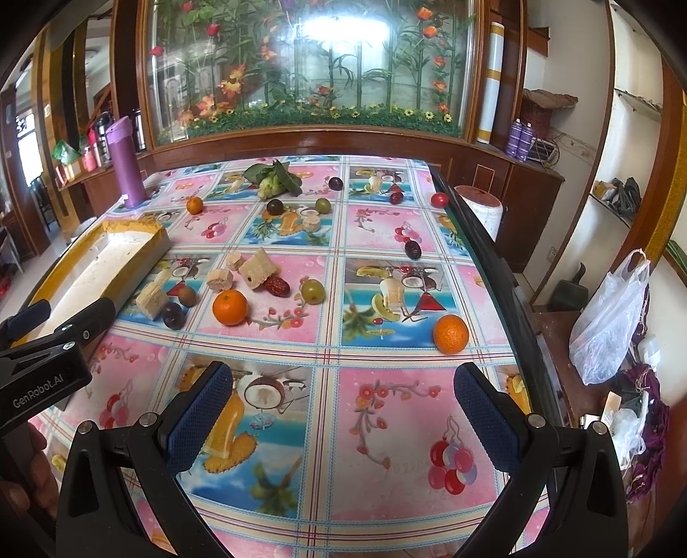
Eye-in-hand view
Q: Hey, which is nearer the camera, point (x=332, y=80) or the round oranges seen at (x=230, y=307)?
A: The round oranges seen at (x=230, y=307)
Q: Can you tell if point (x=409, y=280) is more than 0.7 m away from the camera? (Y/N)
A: N
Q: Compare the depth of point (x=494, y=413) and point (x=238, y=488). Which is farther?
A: Point (x=238, y=488)
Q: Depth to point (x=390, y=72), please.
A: 0.985 m
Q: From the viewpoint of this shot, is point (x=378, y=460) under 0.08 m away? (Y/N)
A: N
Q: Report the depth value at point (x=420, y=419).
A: 0.180 m
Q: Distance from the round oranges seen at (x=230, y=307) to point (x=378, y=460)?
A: 0.180 m
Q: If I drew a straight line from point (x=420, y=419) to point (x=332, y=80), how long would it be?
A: 1.412 m
